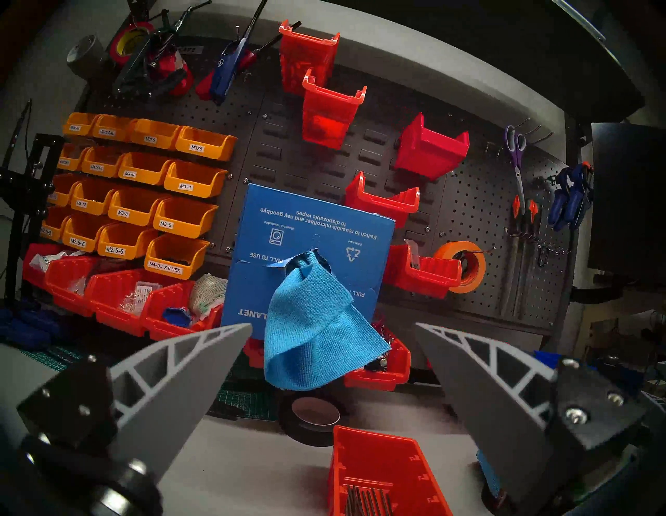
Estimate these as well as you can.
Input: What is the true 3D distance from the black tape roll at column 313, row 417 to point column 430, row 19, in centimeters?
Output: 90.0 centimeters
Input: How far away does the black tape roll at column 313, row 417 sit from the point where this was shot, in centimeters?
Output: 37.4 centimeters
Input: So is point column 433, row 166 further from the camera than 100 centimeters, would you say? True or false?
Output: false
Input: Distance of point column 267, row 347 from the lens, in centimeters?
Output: 19.6 centimeters
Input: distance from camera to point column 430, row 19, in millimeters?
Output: 515 millimeters
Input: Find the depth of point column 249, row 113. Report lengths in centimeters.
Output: 52.7 centimeters
